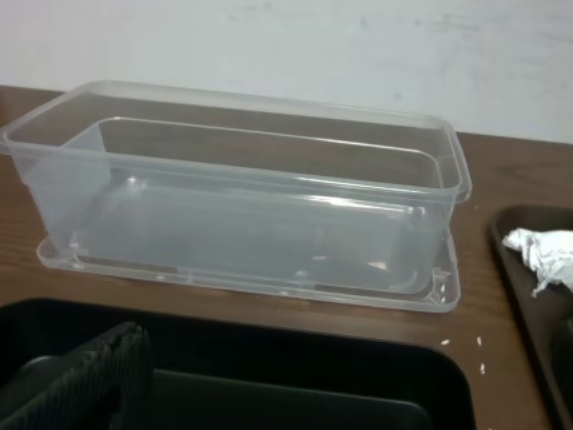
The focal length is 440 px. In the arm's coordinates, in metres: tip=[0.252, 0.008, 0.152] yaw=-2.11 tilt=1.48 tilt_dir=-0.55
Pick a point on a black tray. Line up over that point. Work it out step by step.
Black tray: pixel (243, 375)
Where the gripper would land: below the image
Gap right in the image ≈ -0.047 m
Gap up in the image ≈ 0.099 m
Image right, in the arm's axes = (cos(yaw), sin(yaw)) = (cos(-2.11), sin(-2.11)) = (-0.513, -0.858)
Image up, in the arm's axes = (-sin(yaw), cos(yaw)) = (0.858, -0.513)
Move = gap right × image right + gap up × image up = -0.047 × (-0.513, -0.858) + 0.099 × (0.858, -0.513) = (0.109, -0.010) m
Goal = tip + move = (0.252, 0.008) + (0.109, -0.010) = (0.361, -0.002) m
Distance to move = √(0.109² + (-0.010)²) = 0.109 m
Lined up already (within 0.02 m)? 0.109 ≥ 0.02, so no
